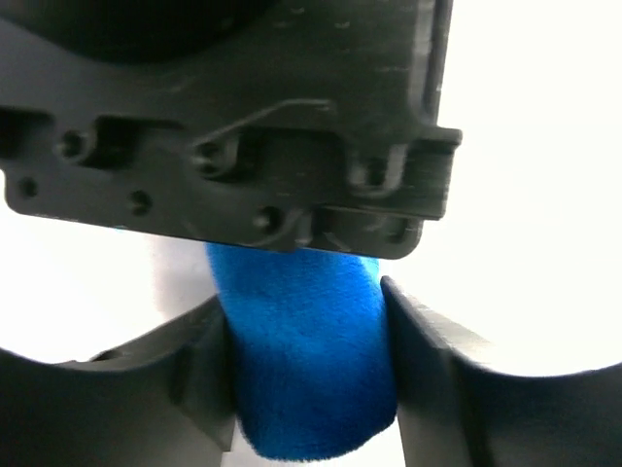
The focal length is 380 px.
The side offset from the fingertips to the blue cloth located at (305, 308) works out to 2 mm left.
